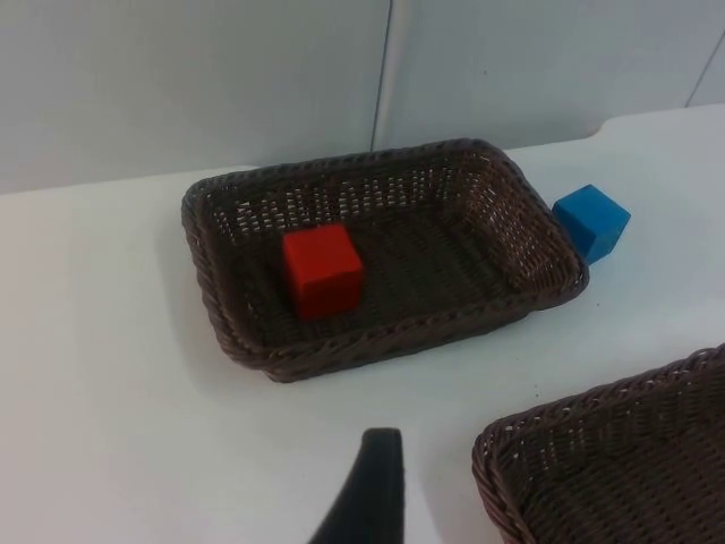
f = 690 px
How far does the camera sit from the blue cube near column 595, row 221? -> approx. 613 millimeters
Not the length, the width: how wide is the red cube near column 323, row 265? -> approx. 57 millimeters
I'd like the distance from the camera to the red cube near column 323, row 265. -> approx. 520 millimeters
